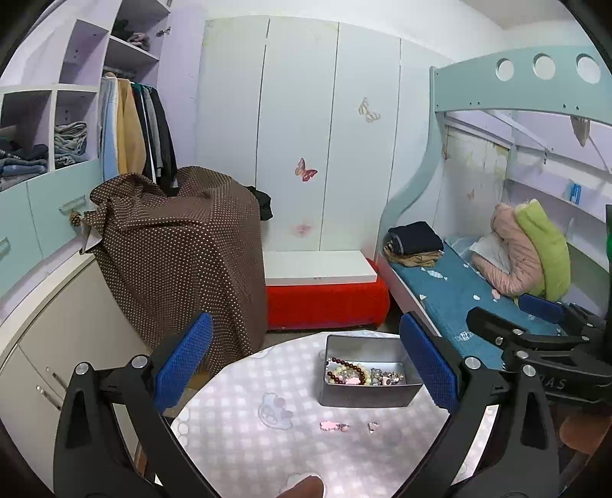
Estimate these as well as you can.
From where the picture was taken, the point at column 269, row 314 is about 46.8 inches away.
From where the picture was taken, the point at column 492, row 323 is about 4.4 inches away.
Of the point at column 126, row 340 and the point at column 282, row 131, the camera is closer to the point at column 126, row 340.
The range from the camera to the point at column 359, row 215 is 55.0 inches.
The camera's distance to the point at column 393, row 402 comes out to 10.6 inches.
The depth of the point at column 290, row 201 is 52.1 inches.
